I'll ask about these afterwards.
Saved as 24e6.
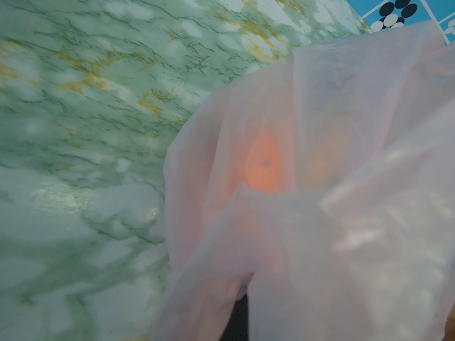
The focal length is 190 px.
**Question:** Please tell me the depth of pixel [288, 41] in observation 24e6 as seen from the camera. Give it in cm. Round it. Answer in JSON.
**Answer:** {"result_cm": 22}

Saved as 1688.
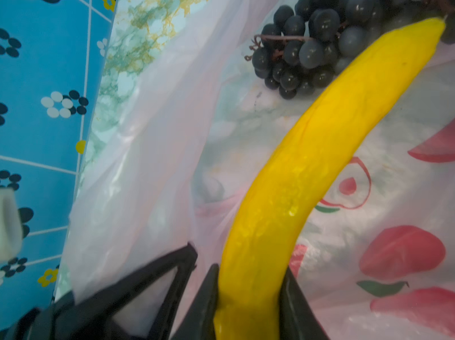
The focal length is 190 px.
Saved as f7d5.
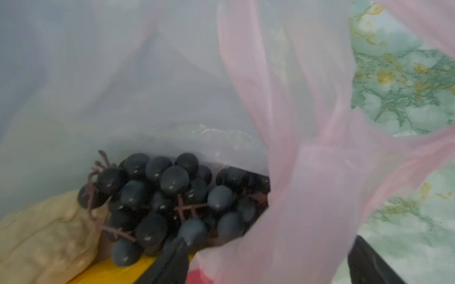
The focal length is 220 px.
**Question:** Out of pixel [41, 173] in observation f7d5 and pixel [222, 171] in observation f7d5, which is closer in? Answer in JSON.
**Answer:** {"result": "pixel [222, 171] in observation f7d5"}

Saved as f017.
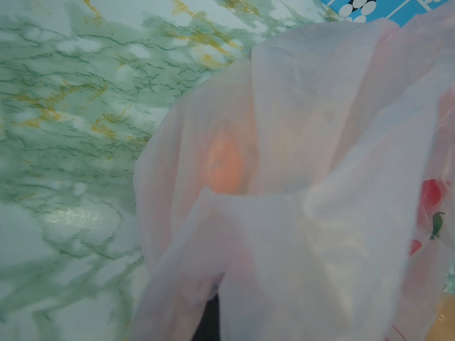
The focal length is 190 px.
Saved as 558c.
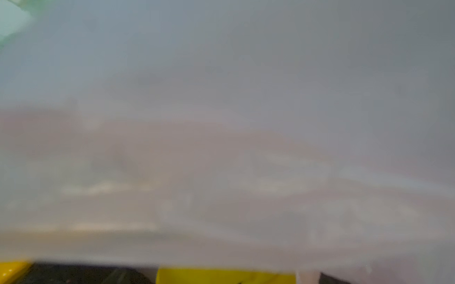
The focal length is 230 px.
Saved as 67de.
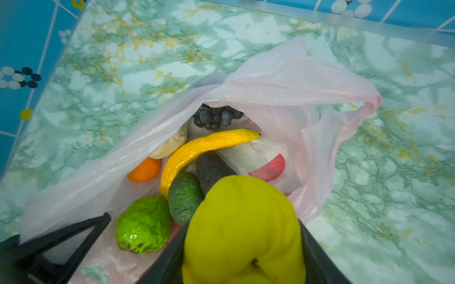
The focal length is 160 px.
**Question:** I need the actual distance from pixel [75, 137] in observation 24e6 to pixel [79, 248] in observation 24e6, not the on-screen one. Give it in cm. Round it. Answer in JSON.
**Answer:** {"result_cm": 6}

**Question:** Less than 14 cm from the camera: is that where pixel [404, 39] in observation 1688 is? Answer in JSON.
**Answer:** {"result": true}

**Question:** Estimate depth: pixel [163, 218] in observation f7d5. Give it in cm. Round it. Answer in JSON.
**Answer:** {"result_cm": 17}

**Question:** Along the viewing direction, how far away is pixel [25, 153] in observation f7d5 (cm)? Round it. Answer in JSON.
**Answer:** {"result_cm": 26}

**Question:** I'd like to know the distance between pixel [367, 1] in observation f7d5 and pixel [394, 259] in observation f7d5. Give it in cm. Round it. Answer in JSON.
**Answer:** {"result_cm": 23}

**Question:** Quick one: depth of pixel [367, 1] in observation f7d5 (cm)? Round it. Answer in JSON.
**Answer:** {"result_cm": 19}

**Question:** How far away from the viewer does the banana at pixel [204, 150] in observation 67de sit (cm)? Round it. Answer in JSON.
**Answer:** {"result_cm": 26}

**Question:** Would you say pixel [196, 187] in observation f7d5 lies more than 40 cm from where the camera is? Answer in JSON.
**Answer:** {"result": false}

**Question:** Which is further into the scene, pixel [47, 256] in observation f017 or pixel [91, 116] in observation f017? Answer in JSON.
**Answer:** {"result": "pixel [91, 116] in observation f017"}

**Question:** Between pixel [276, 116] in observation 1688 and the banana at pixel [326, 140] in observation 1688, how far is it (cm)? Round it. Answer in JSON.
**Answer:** {"result_cm": 14}

